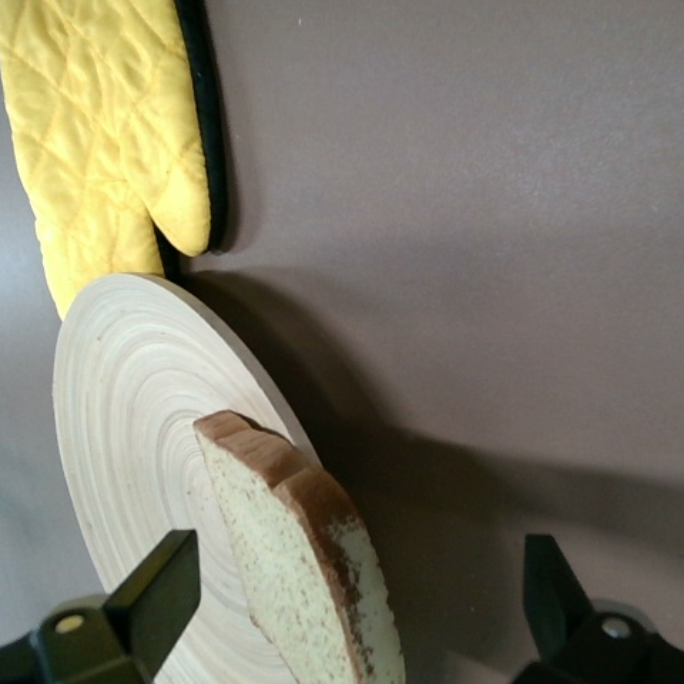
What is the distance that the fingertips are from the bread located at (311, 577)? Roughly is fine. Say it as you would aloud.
Three centimetres.

